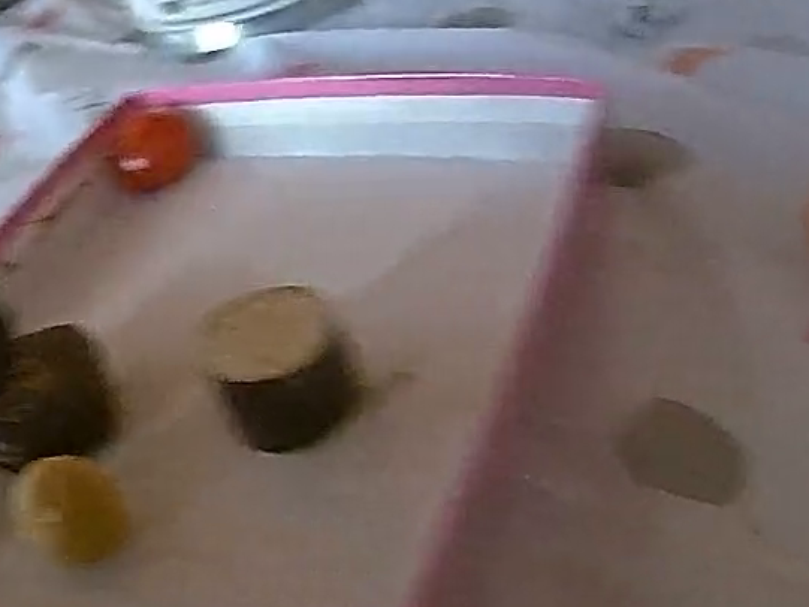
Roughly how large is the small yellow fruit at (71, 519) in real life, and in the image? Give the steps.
Physical span: about 2.7 cm
Edge pixels: (47, 458), (89, 562)
Span in pixels = sqrt((89 - 47)^2 + (562 - 458)^2) = 112 px
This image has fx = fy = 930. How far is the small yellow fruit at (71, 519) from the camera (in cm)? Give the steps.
Depth = focal length * physical span / span in pixels = 930 * 2.7 / 112 = 22.4 cm
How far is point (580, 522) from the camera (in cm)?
19.5
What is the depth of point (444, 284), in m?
0.255
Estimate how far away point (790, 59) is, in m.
0.281
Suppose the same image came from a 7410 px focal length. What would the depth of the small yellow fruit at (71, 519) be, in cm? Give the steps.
Depth = focal length * physical span / span in pixels = 7410 * 2.7 / 112 = 178.6 cm
